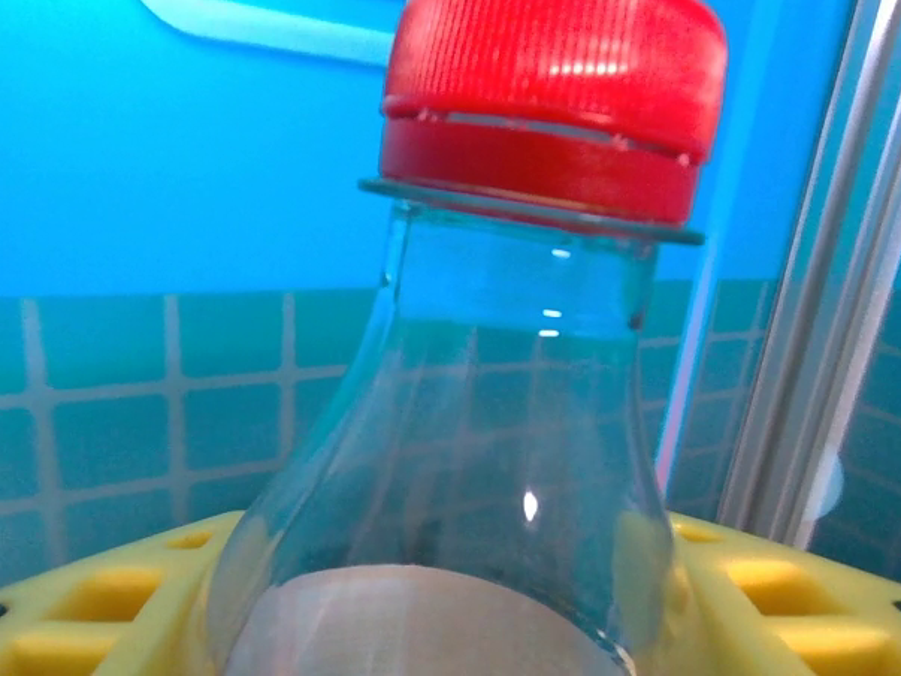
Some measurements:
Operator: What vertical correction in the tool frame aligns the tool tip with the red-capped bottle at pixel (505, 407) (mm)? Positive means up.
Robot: +36
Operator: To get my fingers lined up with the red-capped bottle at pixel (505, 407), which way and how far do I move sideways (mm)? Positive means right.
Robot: +7
